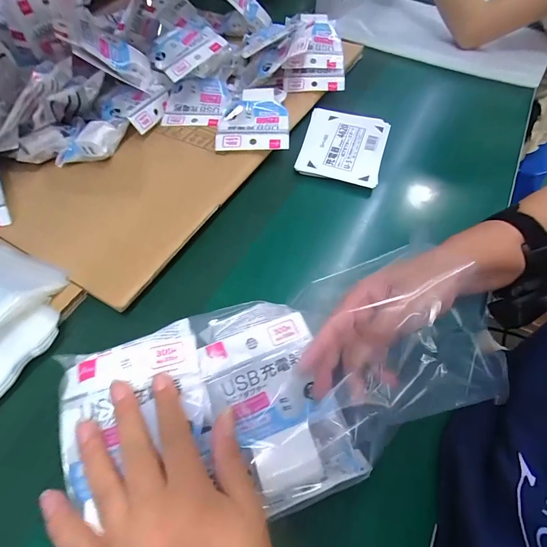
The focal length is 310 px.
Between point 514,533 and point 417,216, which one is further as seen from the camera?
point 417,216

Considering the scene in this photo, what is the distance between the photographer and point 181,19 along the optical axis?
21.51 inches

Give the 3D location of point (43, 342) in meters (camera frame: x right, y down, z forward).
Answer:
(-0.209, 0.063, 0.284)

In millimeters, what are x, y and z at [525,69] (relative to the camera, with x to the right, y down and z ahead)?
(441, -356, 548)

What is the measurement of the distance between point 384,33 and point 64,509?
0.83 m

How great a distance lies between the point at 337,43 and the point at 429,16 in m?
0.30

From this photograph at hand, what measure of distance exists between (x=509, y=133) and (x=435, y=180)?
0.577ft

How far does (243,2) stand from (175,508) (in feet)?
2.51

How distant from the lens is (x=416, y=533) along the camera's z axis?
0.26 meters

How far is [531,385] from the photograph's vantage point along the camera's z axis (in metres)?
0.22

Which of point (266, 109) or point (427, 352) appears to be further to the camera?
point (266, 109)

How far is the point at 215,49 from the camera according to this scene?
0.46 meters

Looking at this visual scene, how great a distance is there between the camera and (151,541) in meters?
0.16

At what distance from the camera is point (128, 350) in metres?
0.24

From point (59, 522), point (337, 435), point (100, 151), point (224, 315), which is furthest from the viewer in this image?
point (100, 151)

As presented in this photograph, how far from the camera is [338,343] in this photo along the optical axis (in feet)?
0.86

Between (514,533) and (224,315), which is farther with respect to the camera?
(224,315)

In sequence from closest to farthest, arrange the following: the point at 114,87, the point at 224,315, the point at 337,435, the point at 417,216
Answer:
the point at 337,435 < the point at 224,315 < the point at 114,87 < the point at 417,216

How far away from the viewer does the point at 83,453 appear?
19.4cm

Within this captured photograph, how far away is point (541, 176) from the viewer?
89.2 centimetres

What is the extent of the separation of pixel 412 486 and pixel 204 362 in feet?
0.71

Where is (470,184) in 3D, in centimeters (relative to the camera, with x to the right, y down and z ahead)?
(50.8, -23.0, 80.9)

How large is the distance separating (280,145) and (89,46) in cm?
27.6
